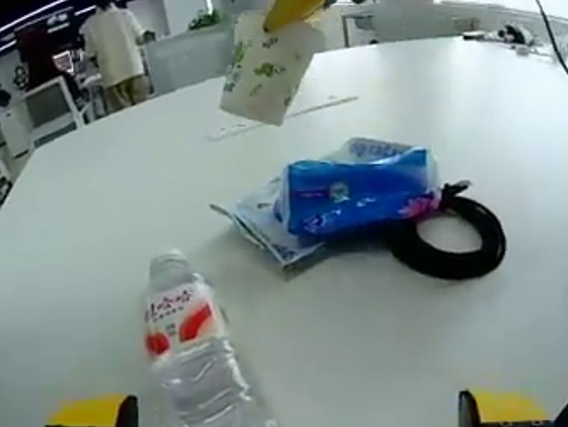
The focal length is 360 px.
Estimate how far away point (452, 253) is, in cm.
26.2
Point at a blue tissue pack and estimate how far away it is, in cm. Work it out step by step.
Position in the image: (330, 198)
Endpoints: (277, 206), (435, 175)
Apparent size = √((435 - 277)² + (206 - 175)²) = 161 px
Actual size ≈ 14.4 cm
Depth = focal length · actual size / apparent size = 360 · 14.4 / 161 = 32.2 cm
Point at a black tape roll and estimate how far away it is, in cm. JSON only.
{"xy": [401, 238], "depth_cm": 28.5}
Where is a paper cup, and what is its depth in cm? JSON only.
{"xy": [270, 64], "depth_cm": 24.3}
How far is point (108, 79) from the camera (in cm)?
230.0
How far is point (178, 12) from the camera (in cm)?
465.3
